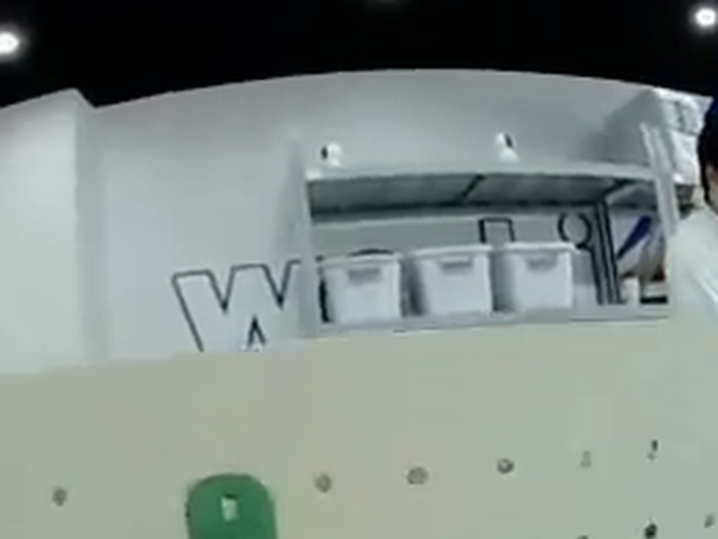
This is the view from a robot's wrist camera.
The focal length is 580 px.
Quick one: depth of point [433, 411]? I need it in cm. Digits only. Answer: 15.5
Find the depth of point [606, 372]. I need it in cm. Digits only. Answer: 16.1
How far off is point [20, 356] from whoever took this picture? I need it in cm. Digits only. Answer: 216.2
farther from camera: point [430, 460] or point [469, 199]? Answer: point [469, 199]
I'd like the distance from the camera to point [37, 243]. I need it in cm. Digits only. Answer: 226.9
